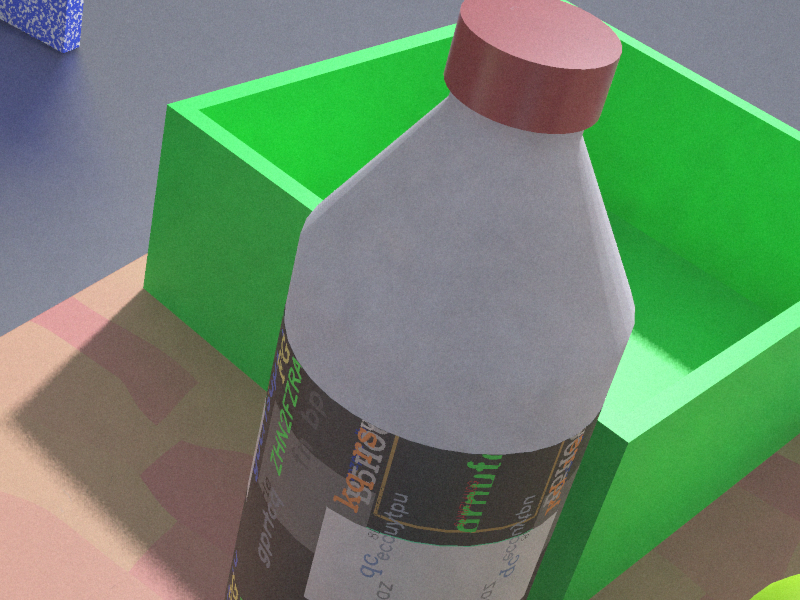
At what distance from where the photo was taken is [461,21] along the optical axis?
0.247 m

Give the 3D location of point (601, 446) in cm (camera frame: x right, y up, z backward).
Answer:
(5.0, -3.6, -34.3)

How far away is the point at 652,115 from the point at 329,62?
0.450ft

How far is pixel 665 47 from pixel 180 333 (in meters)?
2.795

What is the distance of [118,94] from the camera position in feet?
7.970

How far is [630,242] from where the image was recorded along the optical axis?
0.542m

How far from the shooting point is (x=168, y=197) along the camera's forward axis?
1.421 ft

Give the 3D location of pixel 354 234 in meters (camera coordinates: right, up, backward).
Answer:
(-0.009, 0.012, -0.263)

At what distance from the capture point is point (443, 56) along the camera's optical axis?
502 millimetres

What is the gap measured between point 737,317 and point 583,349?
0.270m

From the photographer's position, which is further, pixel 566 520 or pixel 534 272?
pixel 566 520

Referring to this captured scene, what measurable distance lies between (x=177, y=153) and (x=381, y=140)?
101 millimetres

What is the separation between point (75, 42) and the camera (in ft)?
8.237

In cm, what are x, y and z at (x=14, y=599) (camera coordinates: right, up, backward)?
(-9.6, -7.5, -34.7)

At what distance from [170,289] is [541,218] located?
219 mm

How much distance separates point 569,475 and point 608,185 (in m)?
0.283

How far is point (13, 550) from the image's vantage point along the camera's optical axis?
36.0 cm

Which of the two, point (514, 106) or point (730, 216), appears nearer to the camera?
point (514, 106)

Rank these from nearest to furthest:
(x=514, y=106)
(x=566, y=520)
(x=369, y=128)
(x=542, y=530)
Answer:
(x=514, y=106), (x=542, y=530), (x=566, y=520), (x=369, y=128)

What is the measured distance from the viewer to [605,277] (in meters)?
0.266

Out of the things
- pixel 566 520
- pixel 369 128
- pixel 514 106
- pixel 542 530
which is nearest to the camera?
pixel 514 106

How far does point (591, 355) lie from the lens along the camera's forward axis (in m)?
0.263

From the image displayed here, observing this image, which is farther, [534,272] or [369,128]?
[369,128]
